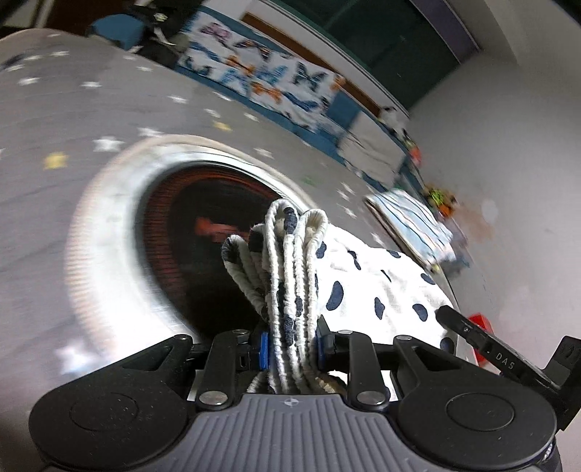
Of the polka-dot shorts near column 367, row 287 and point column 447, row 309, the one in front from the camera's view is the polka-dot shorts near column 367, row 287.
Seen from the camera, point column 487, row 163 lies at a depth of 1787 millimetres.
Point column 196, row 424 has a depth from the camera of 52 millimetres.
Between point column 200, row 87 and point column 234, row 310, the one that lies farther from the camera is point column 200, row 87.
